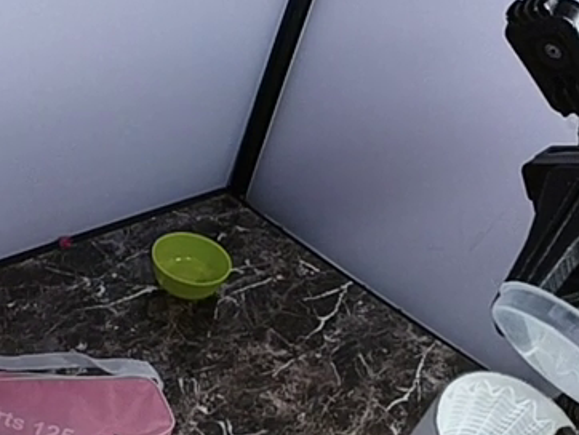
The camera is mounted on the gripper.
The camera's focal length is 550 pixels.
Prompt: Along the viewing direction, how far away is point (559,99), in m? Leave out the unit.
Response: 0.207

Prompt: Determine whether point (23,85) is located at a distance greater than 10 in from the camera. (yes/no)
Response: yes

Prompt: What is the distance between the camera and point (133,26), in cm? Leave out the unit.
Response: 69.1

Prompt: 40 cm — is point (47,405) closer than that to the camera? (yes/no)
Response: no

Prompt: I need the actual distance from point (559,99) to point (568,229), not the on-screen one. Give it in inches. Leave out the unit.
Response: 2.2

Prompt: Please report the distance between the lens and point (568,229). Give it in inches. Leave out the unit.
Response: 7.6

